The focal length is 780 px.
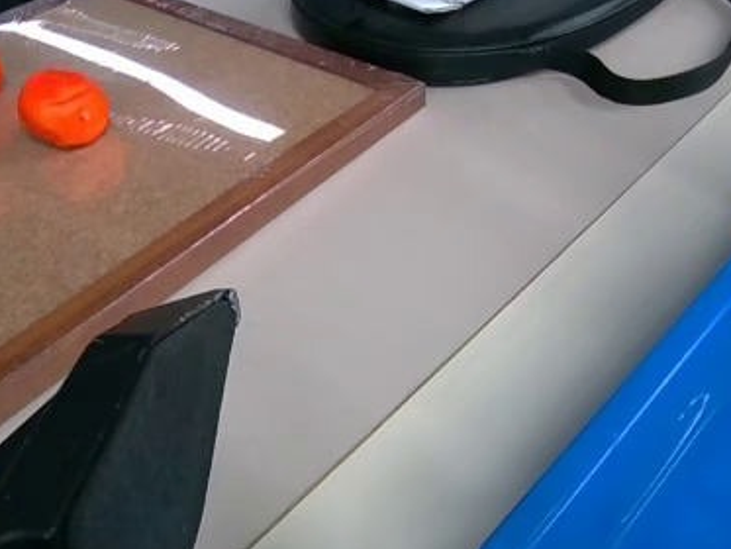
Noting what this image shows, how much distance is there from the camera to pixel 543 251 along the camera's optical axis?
0.332 m

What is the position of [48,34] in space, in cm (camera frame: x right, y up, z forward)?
(-19.5, 14.9, 49.4)

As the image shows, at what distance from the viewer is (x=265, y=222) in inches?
14.02

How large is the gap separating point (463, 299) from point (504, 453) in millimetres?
77

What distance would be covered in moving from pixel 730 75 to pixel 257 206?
0.279m

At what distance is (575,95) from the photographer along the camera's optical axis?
1.392ft

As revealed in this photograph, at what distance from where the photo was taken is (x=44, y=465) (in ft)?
0.215

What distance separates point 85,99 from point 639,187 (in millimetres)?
270

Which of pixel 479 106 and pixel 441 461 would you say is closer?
pixel 441 461

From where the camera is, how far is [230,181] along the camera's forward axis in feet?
1.190

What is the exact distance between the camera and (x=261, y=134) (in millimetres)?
389

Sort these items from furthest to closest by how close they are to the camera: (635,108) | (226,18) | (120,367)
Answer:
(226,18) > (635,108) > (120,367)

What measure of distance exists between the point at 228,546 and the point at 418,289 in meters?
0.128

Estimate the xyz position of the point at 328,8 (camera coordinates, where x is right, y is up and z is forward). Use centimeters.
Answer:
(-2.2, 16.0, 47.1)

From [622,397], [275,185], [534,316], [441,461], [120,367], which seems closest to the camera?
[120,367]

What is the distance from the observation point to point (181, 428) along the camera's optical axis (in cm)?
8.3

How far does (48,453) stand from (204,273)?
27.3 centimetres

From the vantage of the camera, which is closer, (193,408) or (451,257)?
(193,408)

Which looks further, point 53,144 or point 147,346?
point 53,144

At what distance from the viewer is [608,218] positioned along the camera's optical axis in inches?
13.48

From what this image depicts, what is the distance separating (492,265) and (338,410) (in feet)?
0.315

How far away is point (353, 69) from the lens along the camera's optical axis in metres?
0.431

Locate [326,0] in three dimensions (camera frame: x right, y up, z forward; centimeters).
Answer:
(-2.4, 16.8, 48.0)
